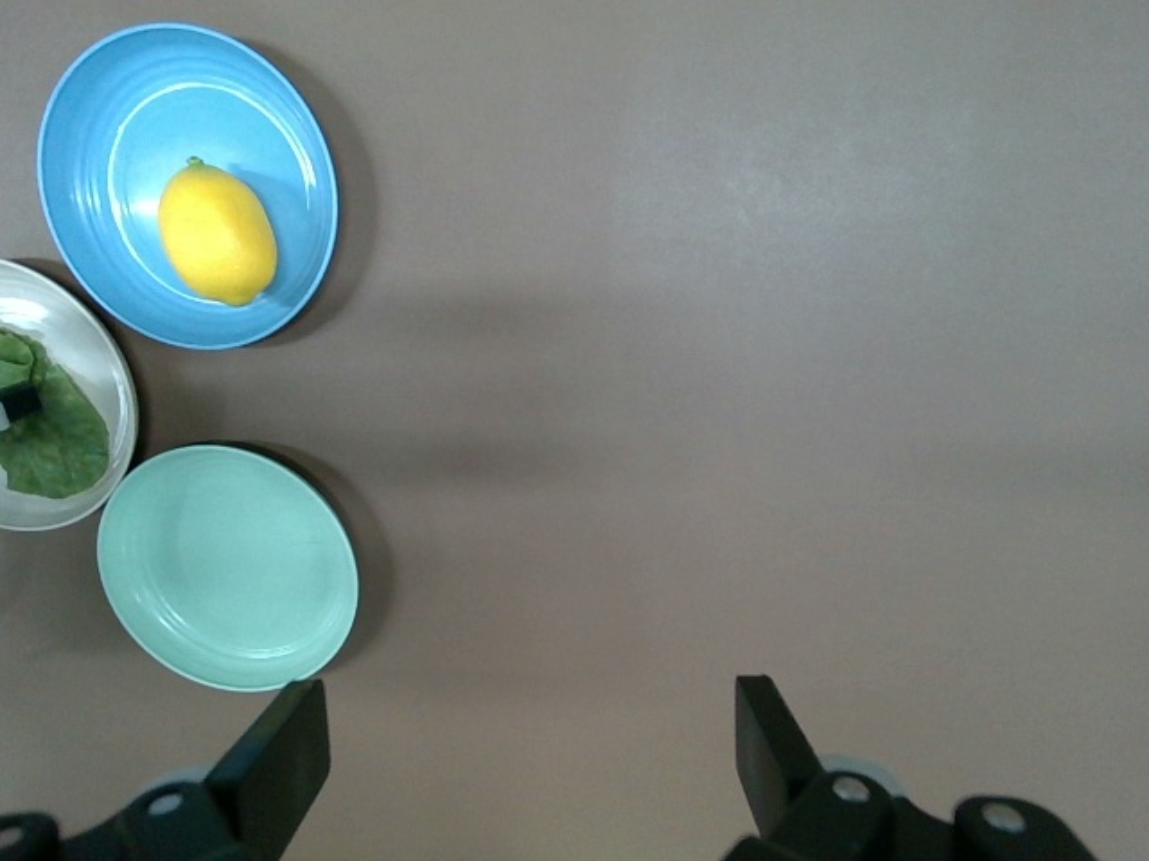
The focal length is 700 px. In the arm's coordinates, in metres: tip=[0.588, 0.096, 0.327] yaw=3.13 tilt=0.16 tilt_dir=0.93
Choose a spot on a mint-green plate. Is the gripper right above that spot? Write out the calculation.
Mint-green plate: at (225, 565)
Going straight down, the gripper lands at: (602, 405)
Gap right in the picture ≈ -0.287 m
Gap up in the picture ≈ -0.123 m
Picture right, in the arm's axes = (cos(yaw), sin(yaw)) = (cos(3.13), sin(3.13)) = (-1.000, 0.012)
Picture up, in the arm's axes = (-sin(yaw), cos(yaw)) = (-0.012, -1.000)
Move = gap right × picture right + gap up × picture up = -0.287 × (-1.000, 0.012) + (-0.123) × (-0.012, -1.000) = (0.288, 0.120) m
New position = tip + move = (0.588, 0.096) + (0.288, 0.120) = (0.876, 0.216) m
Length of the move = √(0.288² + 0.120²) = 0.312 m
Lined up (within 0.02 m)? 0.312 ≥ 0.02, so no
